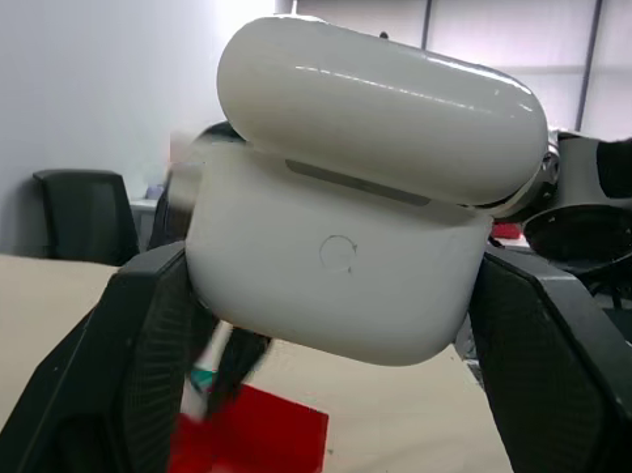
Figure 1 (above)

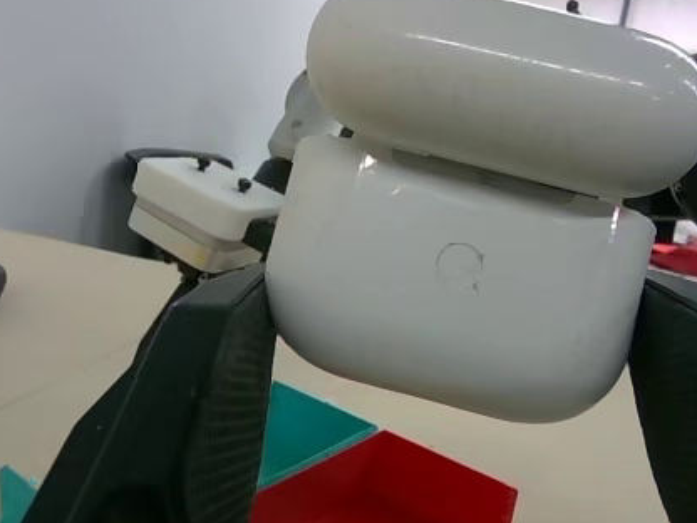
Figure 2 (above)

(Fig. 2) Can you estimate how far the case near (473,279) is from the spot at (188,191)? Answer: Around 0.165m, point to point.
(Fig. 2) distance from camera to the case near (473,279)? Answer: I'd estimate 0.085m.
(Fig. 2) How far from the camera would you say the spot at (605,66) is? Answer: 0.076m or so.
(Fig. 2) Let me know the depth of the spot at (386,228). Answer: Close to 0.087m.
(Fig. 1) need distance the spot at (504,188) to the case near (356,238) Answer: approx 0.025m
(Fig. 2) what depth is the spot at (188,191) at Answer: The depth is 0.232m.
